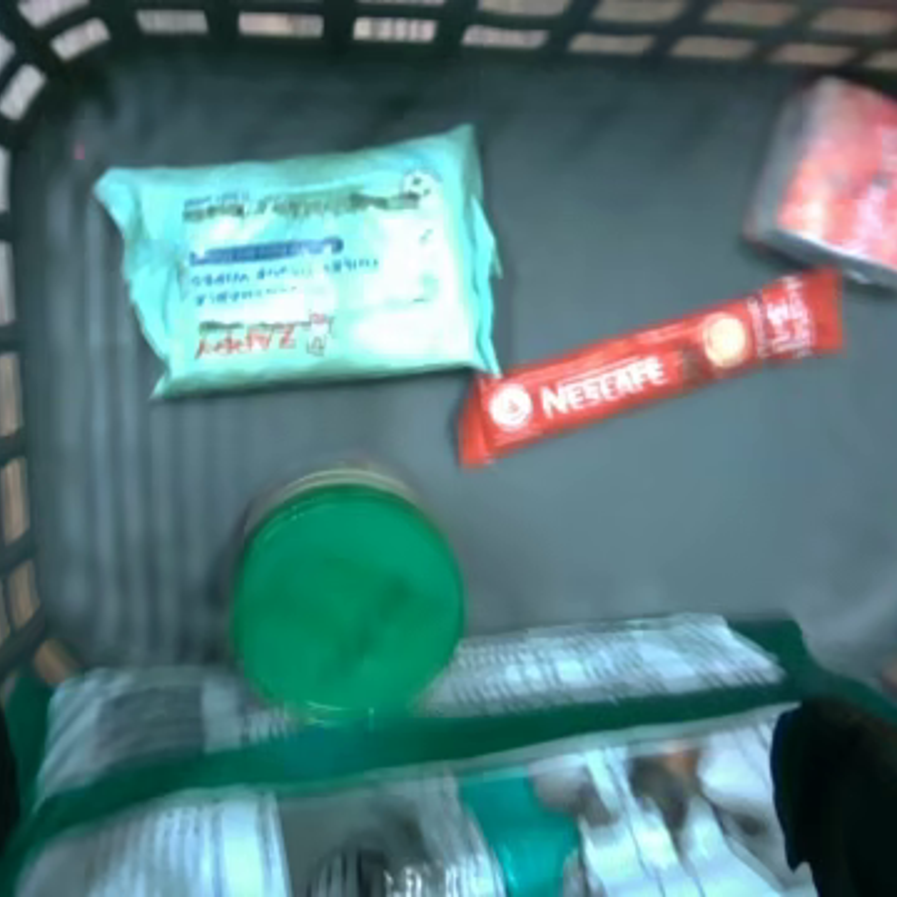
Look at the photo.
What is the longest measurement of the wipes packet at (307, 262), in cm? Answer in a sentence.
The estimate for the length of the wipes packet at (307, 262) is 12.1 cm.
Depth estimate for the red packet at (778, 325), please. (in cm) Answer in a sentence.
The red packet at (778, 325) is at a depth of 29.9 cm.
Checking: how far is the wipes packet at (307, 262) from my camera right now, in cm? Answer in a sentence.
The range from the camera to the wipes packet at (307, 262) is 26.2 cm.
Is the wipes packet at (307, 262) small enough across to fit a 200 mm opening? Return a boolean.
true
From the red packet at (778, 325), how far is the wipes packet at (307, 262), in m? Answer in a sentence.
The distance from the red packet at (778, 325) to the wipes packet at (307, 262) is 0.174 m.
